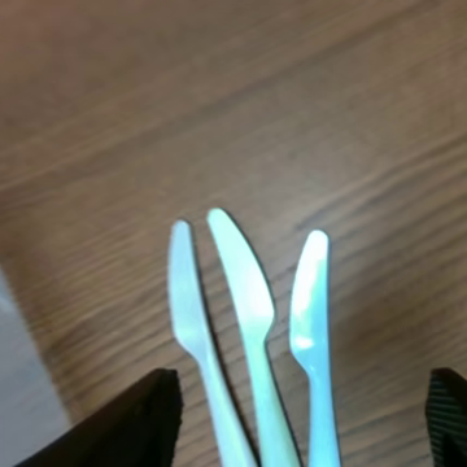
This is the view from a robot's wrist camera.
Tallying items from right to left across the image, does the pale plastic utensil at (190, 323) get tallied before the whitish knife at (308, 304)? Answer: no
If a sideways scanning beam hits the pale plastic utensil at (190, 323) after the whitish knife at (308, 304), is it travelling toward the left or right? Answer: left
